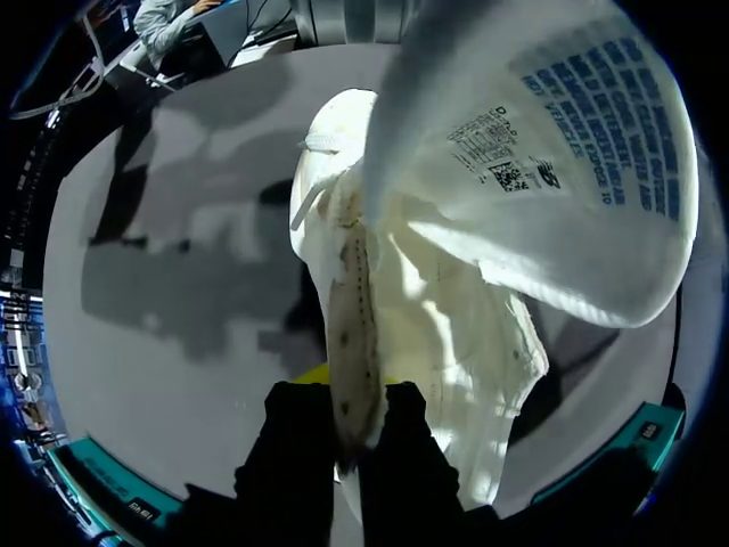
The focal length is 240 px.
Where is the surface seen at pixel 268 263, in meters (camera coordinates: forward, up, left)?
(0.179, 0.006, 0.068)

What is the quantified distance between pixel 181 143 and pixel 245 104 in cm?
9.0

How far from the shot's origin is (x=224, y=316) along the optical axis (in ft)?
0.571

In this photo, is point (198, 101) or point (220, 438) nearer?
point (220, 438)

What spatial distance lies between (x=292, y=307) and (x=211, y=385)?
108 millimetres

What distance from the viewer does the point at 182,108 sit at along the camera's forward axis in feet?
0.688

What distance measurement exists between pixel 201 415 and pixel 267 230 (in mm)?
185

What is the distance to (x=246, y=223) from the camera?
0.184 metres

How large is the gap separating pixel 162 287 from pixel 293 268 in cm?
14.1

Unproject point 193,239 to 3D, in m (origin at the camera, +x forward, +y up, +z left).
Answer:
(0.183, 0.029, 0.149)

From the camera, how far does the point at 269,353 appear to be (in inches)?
6.69

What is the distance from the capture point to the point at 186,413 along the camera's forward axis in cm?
16.2

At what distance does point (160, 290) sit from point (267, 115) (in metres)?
0.206

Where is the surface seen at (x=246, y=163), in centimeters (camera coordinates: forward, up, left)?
(19.1, 10.0, 10.1)

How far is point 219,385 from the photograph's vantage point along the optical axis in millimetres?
166

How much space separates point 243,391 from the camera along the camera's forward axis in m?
0.166

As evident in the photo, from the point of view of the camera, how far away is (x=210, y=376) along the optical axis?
0.549 feet

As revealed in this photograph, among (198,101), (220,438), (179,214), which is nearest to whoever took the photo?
(220,438)

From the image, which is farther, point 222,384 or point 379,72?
point 379,72

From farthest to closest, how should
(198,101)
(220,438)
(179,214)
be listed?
(198,101), (179,214), (220,438)

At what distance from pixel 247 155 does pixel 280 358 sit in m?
0.183

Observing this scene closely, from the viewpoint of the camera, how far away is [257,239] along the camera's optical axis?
0.182 metres
